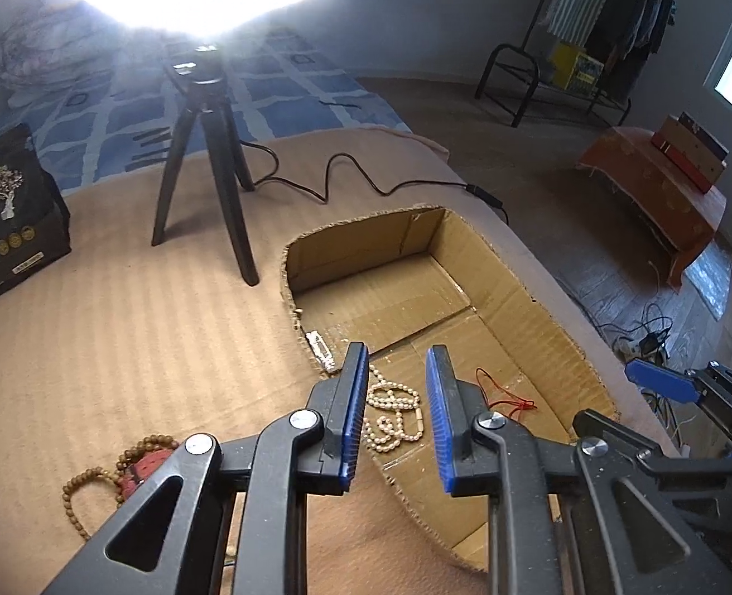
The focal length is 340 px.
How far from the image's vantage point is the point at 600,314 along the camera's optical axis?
2.660 ft

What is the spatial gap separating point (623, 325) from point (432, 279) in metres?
0.840

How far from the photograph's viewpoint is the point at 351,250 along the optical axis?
0.293 m

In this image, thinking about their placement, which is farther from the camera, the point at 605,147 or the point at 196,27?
the point at 605,147

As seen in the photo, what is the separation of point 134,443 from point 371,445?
0.590ft

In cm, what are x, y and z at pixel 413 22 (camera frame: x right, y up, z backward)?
(20.5, 135.4, -129.2)

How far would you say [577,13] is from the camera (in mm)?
1068

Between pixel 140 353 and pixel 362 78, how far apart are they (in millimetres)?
1673

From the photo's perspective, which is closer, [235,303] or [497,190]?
[235,303]

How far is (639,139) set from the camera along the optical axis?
3.601ft

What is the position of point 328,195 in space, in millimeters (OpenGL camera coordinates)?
(-45, 117, -386)

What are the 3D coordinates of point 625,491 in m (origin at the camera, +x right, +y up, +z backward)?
(0.052, -0.043, -0.048)

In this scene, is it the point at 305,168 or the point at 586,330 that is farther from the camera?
the point at 305,168

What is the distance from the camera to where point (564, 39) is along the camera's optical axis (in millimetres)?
1210

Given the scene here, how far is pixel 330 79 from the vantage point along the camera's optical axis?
645mm

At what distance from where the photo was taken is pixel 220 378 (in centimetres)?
24.5

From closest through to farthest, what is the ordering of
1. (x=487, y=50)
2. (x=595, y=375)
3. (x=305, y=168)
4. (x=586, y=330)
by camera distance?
(x=595, y=375) < (x=586, y=330) < (x=305, y=168) < (x=487, y=50)

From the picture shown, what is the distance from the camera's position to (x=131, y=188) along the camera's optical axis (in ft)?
1.102

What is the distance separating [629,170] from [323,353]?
5.009 feet

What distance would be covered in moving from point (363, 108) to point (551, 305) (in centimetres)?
47.3

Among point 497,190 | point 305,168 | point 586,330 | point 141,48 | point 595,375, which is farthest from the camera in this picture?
point 497,190

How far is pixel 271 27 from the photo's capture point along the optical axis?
0.904 m

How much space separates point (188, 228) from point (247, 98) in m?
0.359
